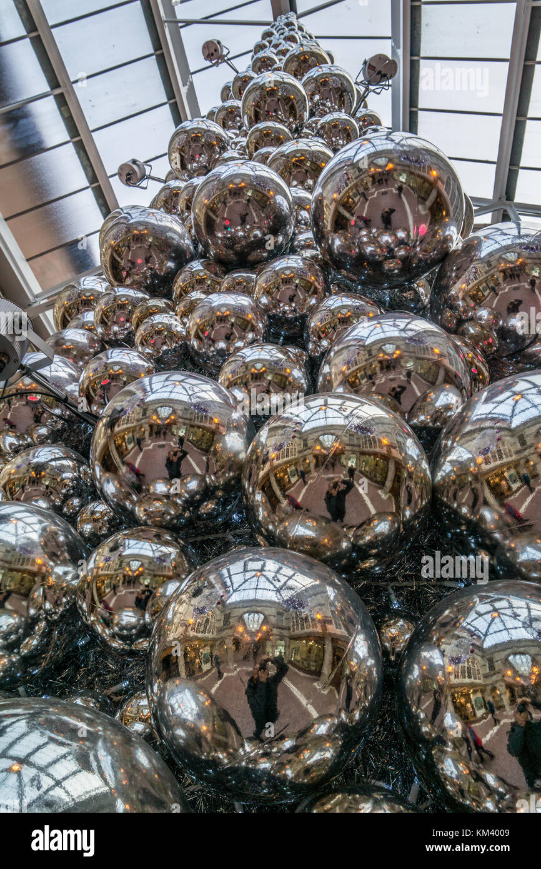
Width-wise, the large silver bauble at (263, 674) comes in at 40 centimetres.
Seen from the camera, the large silver bauble at (263, 674) lies at a depth of 110 centimetres.
